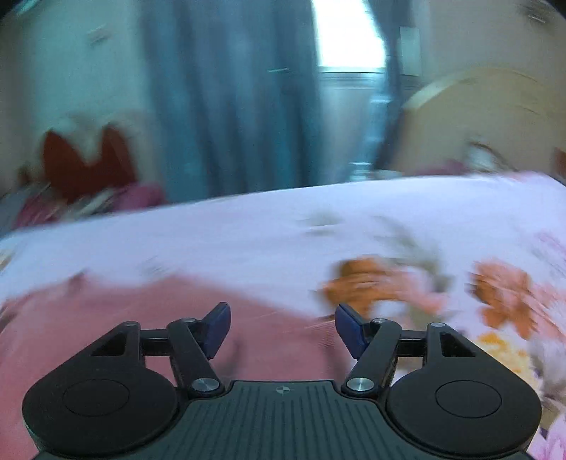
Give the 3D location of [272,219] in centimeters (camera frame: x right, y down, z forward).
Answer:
(-1.4, -3.6, 34.8)

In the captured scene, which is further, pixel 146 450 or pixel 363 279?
pixel 363 279

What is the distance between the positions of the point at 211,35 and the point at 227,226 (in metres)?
1.05

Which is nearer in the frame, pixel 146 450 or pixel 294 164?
pixel 146 450

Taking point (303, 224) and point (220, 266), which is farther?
point (303, 224)

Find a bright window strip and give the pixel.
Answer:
(347,31)

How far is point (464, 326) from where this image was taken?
18.3 cm

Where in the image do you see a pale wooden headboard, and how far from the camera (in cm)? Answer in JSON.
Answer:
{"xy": [478, 116], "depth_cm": 94.1}

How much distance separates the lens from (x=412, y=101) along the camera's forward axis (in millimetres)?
984

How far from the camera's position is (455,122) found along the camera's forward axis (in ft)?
3.24

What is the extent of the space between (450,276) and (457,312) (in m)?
0.05

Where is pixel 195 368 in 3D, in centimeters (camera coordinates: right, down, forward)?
(-2.4, 3.4, 6.5)

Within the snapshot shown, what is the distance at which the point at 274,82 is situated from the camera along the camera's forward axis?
0.97 metres

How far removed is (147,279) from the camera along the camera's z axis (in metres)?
0.27

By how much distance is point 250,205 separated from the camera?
1.268ft

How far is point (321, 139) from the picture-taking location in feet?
3.53

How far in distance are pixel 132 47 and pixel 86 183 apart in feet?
2.88

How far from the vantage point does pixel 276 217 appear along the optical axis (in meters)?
0.35

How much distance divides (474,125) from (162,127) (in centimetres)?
156.1
